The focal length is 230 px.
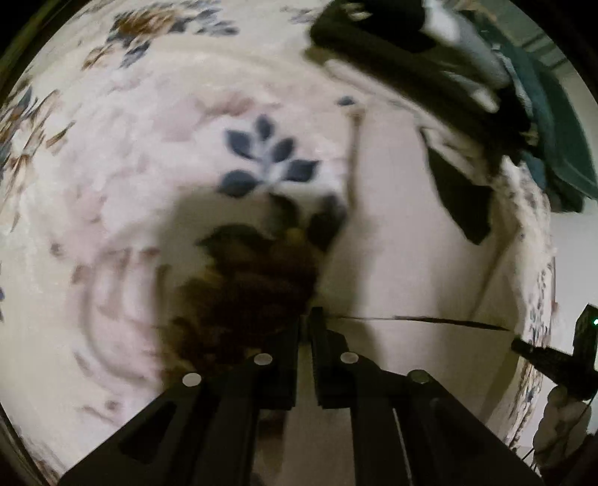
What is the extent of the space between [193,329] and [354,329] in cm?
9.7

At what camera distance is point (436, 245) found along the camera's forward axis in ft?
0.591

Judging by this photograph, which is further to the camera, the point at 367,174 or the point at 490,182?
the point at 490,182

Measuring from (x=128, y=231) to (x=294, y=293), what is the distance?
10.8 cm

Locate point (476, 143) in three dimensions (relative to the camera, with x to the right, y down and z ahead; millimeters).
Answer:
(230, -144, 209)

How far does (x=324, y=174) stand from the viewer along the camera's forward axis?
6.17 inches

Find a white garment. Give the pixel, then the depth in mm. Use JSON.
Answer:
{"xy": [407, 239], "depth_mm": 168}

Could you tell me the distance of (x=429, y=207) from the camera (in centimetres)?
18.7

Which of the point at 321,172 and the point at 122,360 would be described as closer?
the point at 122,360

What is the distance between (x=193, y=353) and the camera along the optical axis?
108 millimetres

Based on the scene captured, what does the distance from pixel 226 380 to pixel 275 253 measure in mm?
83

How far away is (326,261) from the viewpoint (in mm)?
144

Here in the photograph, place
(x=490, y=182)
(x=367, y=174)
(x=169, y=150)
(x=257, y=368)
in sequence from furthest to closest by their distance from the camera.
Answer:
(x=490, y=182), (x=367, y=174), (x=169, y=150), (x=257, y=368)

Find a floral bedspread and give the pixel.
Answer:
[157, 157]

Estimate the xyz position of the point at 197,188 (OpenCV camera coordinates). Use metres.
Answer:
(-0.064, -0.039, 0.126)

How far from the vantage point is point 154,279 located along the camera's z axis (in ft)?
0.359

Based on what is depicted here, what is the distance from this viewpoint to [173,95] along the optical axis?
4.71 inches

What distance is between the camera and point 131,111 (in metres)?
0.105

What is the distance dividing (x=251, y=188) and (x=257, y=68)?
4.91 inches
